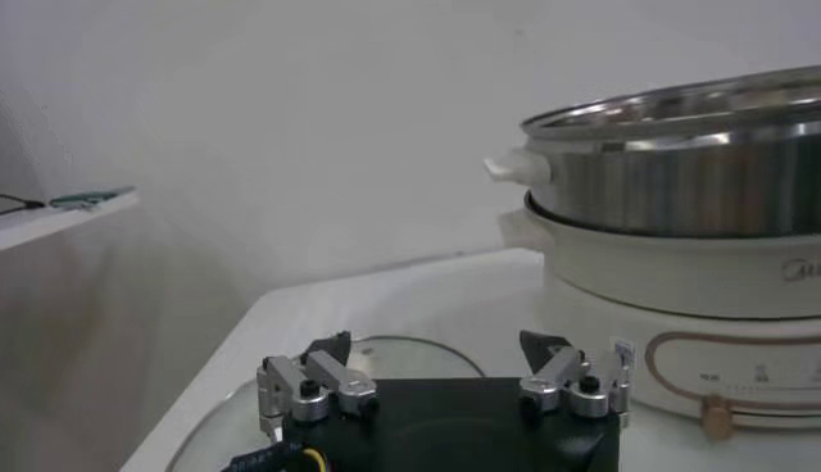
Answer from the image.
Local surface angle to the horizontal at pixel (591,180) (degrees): 88
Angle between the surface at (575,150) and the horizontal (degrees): 89
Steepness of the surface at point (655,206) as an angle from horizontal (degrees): 90
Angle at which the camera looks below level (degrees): 18
